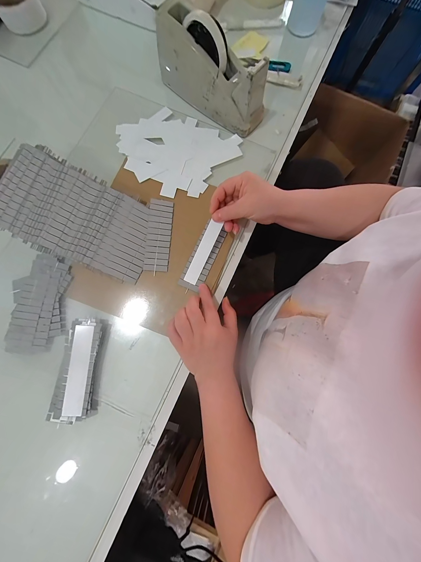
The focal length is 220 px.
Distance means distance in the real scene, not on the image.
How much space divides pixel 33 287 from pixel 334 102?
3.332 ft

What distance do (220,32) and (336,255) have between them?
378 mm

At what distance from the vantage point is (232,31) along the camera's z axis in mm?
461

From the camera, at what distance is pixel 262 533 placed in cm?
23.7

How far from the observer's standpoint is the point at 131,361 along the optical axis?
348 millimetres

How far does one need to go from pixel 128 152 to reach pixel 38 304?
306 mm

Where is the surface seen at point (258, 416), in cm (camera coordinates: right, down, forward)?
(5.6, 16.0, 26.6)

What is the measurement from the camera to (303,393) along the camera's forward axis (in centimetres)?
23.0

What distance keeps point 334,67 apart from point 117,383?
1.576 metres

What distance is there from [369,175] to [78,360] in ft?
4.033

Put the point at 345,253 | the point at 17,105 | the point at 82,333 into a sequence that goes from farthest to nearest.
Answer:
the point at 17,105
the point at 82,333
the point at 345,253

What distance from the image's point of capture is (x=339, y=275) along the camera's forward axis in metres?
0.280

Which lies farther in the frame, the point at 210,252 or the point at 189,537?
the point at 189,537

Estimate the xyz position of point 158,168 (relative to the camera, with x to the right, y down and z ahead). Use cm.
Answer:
(-9.5, -20.6, 39.3)

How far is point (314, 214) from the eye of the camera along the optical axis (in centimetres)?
34.6

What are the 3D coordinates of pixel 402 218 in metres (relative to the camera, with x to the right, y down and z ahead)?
(0.217, -0.071, 0.249)

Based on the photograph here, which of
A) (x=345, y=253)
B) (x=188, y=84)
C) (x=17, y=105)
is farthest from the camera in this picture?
(x=17, y=105)

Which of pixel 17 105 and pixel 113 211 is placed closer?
pixel 113 211

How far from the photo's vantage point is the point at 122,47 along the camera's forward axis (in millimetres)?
510

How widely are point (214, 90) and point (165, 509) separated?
2.899ft

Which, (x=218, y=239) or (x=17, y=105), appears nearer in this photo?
(x=218, y=239)

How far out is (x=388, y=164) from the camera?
89.1 cm

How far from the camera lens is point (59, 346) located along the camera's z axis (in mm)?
341
